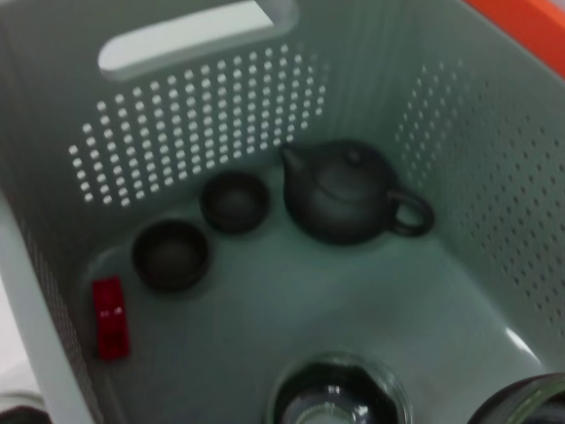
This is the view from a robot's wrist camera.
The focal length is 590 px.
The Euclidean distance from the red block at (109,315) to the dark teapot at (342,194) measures 16.0 centimeters.
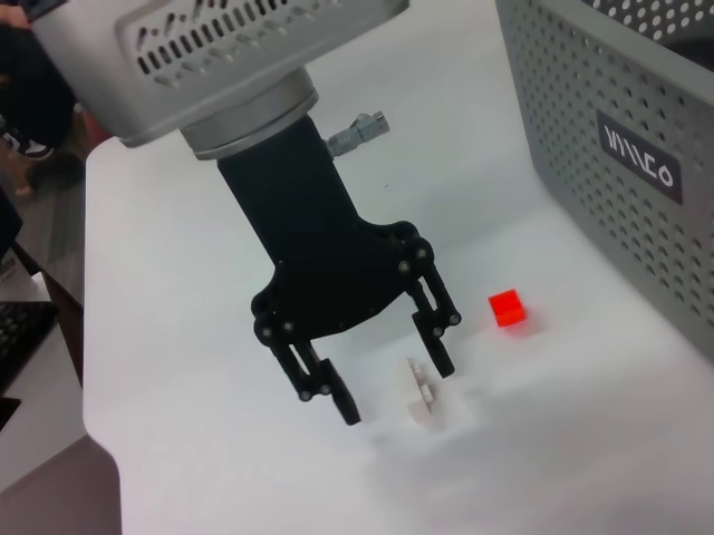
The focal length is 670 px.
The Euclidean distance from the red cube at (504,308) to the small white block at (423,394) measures 6.5 centimeters.
